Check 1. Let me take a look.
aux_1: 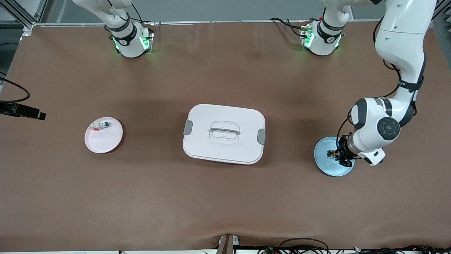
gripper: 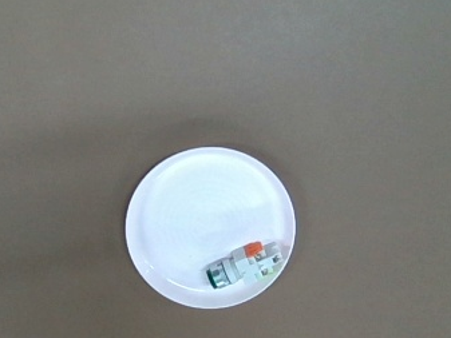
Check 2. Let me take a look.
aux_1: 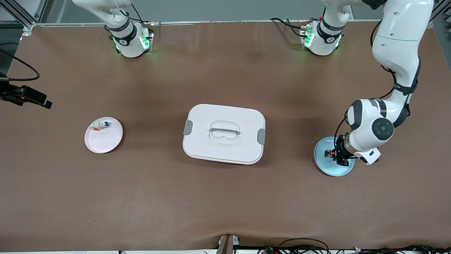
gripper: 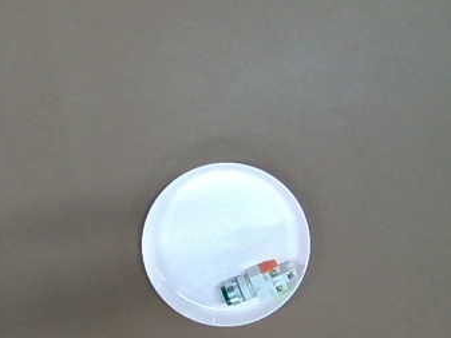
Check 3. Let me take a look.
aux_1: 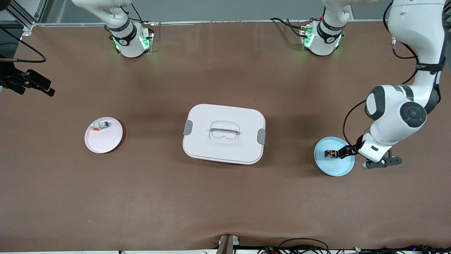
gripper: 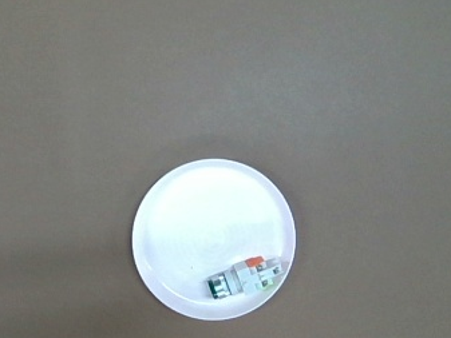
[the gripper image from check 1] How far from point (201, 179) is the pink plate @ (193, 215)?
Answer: 0.042 metres.
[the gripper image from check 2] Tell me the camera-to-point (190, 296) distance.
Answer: 0.583 metres.
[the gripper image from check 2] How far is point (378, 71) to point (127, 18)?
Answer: 0.272 metres.
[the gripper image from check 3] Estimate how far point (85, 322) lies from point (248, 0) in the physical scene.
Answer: 0.414 metres.
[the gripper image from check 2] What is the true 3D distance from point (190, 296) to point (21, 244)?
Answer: 0.205 metres.
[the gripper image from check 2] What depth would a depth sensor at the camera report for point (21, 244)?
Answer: 0.574 metres.
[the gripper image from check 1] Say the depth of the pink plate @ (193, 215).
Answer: 0.572 metres.
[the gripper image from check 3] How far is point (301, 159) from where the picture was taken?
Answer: 0.608 metres.
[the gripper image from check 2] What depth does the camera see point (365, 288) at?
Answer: 0.596 metres.
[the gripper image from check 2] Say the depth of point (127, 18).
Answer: 0.564 metres.
